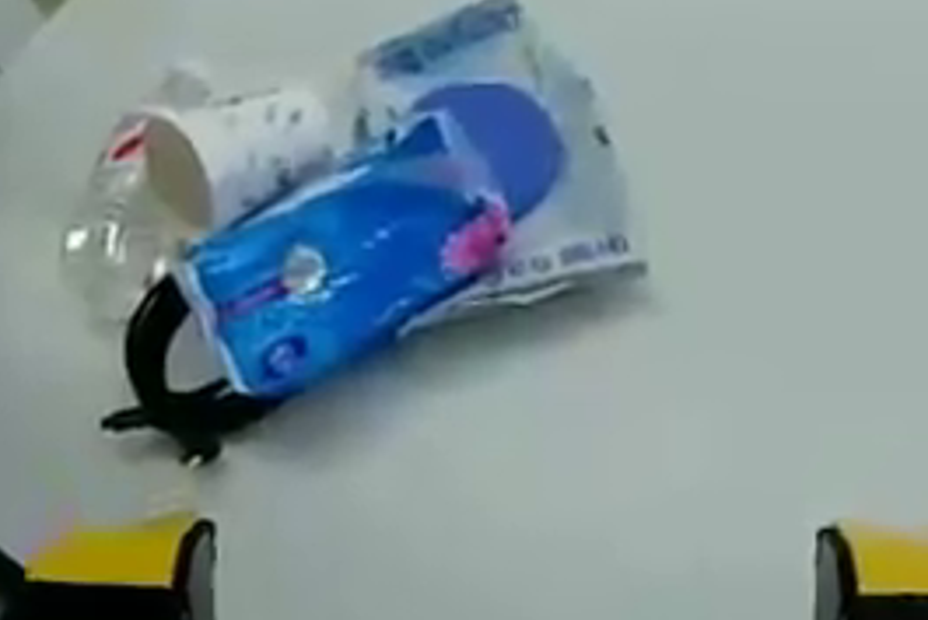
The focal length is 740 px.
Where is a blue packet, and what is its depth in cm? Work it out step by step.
Pixel: (306, 285)
Edges: (210, 339), (488, 183)
Size in pixels = √((488 − 210)² + (339 − 183)²) = 319 px
Physical size ≈ 13.5 cm
Depth = focal length × physical size / size in pixels = 740 × 13.5 / 319 = 31.3 cm
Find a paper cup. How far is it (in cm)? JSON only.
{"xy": [218, 159], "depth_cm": 31.9}
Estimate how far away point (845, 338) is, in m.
0.26
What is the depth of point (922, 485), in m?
0.22
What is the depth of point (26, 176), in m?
0.50
